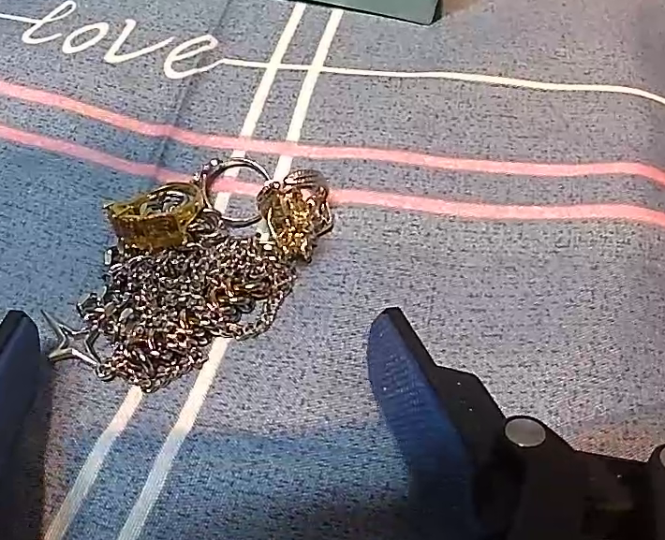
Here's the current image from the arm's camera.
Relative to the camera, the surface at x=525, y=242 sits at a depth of 0.143 meters.
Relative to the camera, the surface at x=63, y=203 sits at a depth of 0.142 meters.
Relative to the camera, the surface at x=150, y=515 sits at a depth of 0.106 meters.
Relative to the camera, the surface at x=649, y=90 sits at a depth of 0.167 meters.
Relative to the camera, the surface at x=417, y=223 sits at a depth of 0.147 meters.
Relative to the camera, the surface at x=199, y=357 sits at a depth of 0.127 meters.
